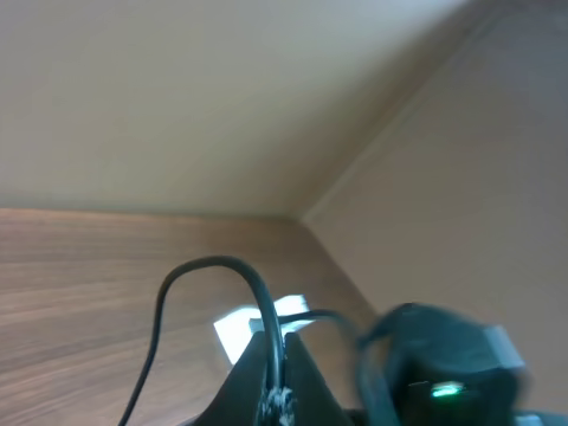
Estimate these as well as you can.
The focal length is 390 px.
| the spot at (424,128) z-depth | 38 inches |
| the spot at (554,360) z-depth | 31 inches |
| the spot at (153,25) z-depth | 18 inches |
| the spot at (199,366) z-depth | 20 inches |
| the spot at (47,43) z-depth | 16 inches |
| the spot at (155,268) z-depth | 24 inches |
